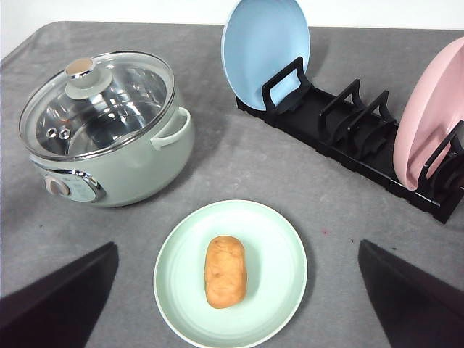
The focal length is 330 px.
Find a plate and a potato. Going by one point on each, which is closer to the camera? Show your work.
Plate: at (274, 250), depth ~ 45.0 cm
Potato: at (225, 264), depth ~ 39.8 cm
Compare the depths: 39.8 < 45.0
Answer: potato
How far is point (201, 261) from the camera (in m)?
0.46
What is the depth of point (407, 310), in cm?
8.9
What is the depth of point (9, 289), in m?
0.48
